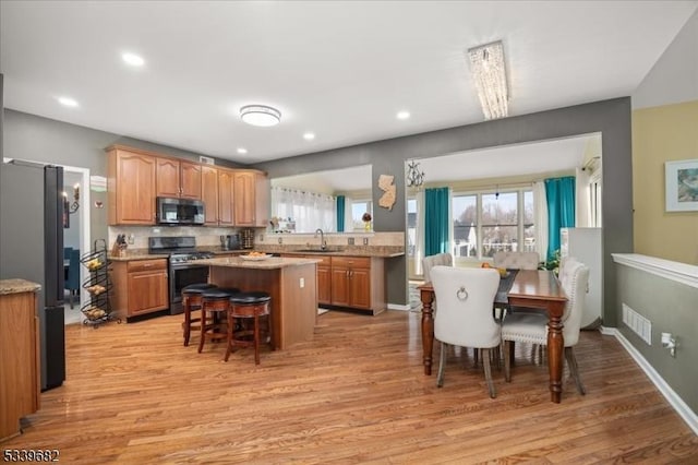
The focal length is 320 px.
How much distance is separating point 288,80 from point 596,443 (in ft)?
11.6

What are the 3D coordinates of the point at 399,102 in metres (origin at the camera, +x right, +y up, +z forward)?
(0.58, 1.49, 3.62)

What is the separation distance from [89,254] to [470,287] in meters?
4.83

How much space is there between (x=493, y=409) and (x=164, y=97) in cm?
416

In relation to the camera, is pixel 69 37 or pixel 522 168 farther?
pixel 522 168

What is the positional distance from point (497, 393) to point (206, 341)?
117 inches

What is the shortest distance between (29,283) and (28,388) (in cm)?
64

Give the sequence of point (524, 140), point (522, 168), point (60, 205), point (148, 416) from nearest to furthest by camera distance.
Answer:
point (148, 416)
point (60, 205)
point (524, 140)
point (522, 168)

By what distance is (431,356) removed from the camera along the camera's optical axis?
2674 millimetres

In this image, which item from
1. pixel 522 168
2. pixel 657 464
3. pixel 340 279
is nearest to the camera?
pixel 657 464

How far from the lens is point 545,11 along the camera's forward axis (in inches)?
84.0

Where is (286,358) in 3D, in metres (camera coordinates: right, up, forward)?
(-0.60, -1.21, 3.04)

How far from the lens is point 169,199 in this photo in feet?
16.1

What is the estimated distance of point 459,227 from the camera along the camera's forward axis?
8.12 metres

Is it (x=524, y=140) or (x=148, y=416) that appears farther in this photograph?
(x=524, y=140)

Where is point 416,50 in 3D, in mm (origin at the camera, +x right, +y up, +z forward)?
(547, 1481, 2592)

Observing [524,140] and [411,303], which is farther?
[411,303]

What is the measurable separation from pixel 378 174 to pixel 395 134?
659mm

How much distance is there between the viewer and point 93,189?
14.4 ft

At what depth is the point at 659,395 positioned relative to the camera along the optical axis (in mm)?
2277

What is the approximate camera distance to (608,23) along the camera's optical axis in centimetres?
226

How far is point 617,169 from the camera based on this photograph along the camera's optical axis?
3.56 m

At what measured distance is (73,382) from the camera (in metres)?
2.56
